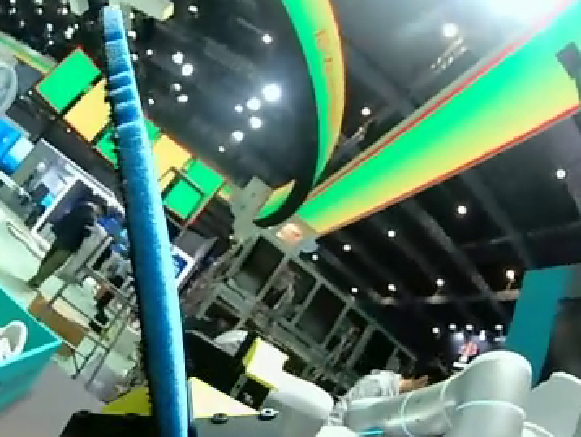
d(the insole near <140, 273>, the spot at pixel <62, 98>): 741 cm
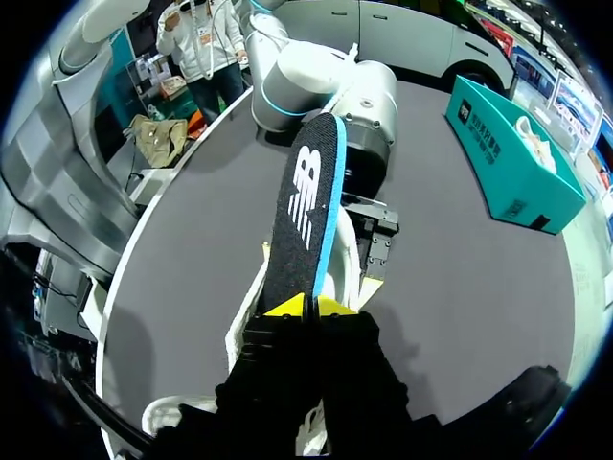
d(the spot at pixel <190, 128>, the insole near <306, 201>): 246 cm
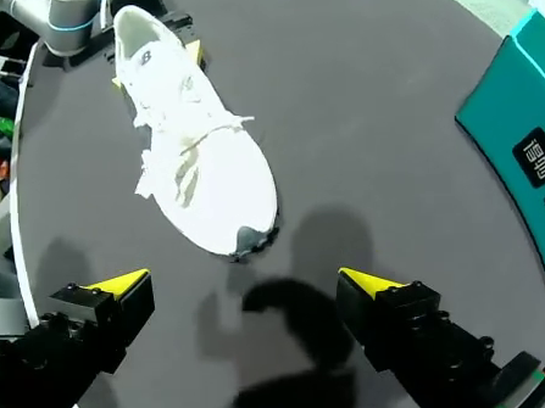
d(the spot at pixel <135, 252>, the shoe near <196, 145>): 14 cm
